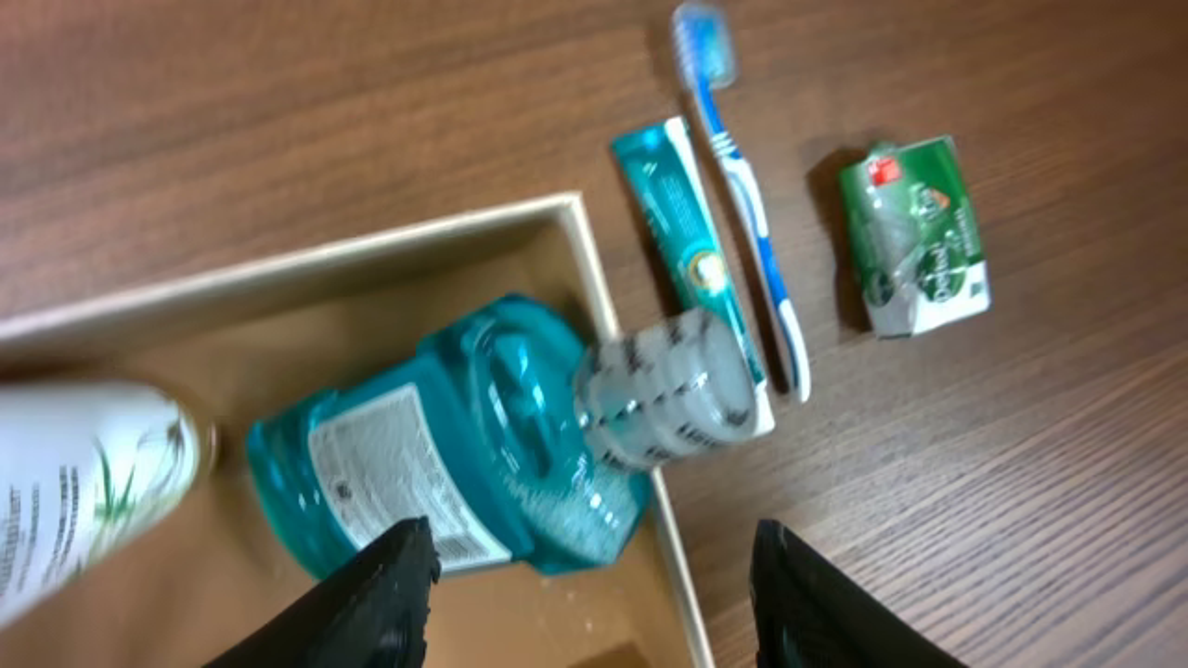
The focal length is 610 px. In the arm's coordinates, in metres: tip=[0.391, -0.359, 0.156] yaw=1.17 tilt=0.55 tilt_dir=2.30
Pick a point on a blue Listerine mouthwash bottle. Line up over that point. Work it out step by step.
Blue Listerine mouthwash bottle: at (448, 444)
Spot straight below the gripper: (534, 479)
Error right in the image ~ -0.021 m
Error up in the image ~ 0.008 m
Image right, in the arm's axes = (cos(yaw), sin(yaw)) = (cos(1.17), sin(1.17)) = (0.390, 0.921)
Image up, in the arm's axes = (-sin(yaw), cos(yaw)) = (-0.921, 0.390)
Move = error right * image right + error up * image up = -0.021 * (0.390, 0.921) + 0.008 * (-0.921, 0.390) = (-0.016, -0.016) m
Goal = tip + move = (0.391, -0.359) + (-0.016, -0.016) = (0.375, -0.375) m
Distance to move = sqrt((-0.016)**2 + (-0.016)**2) = 0.023 m
Lined up to begin with (within 0.02 m)? 0.023 >= 0.02, so no
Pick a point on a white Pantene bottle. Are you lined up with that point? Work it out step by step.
White Pantene bottle: at (104, 448)
Spot straight below the gripper: (534, 479)
Error right in the image ~ -0.108 m
Error up in the image ~ 0.005 m
Image right, in the arm's axes = (cos(yaw), sin(yaw)) = (cos(1.17), sin(1.17)) = (0.390, 0.921)
Image up, in the arm's axes = (-sin(yaw), cos(yaw)) = (-0.921, 0.390)
Move = error right * image right + error up * image up = -0.108 * (0.390, 0.921) + 0.005 * (-0.921, 0.390) = (-0.047, -0.098) m
Goal = tip + move = (0.391, -0.359) + (-0.047, -0.098) = (0.344, -0.457) m
Distance to move = sqrt((-0.047)**2 + (-0.098)**2) = 0.109 m
Lined up (within 0.02 m)? 0.109 >= 0.02, so no
